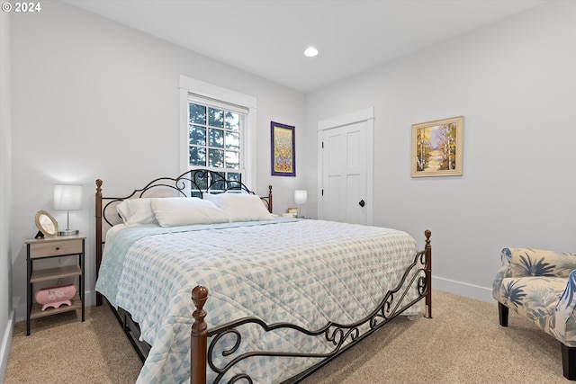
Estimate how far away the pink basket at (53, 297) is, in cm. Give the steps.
Opposite edges: (35, 299), (77, 292)
Real size ≈ 34.3 cm
Size in pixels = √((77 - 35)² + (299 - 292)²) = 43 px
Focal length ≈ 280 px
Distance from the camera = focal length · real size / size in pixels = 280 · 34.3 / 43 = 223.3 cm
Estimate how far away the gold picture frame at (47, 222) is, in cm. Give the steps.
Opposite edges: (36, 213), (56, 235)
Real size ≈ 24.9 cm
Size in pixels = √((56 - 36)² + (235 - 213)²) = 30 px
Distance from the camera = focal length · real size / size in pixels = 280 · 24.9 / 30 = 232.4 cm
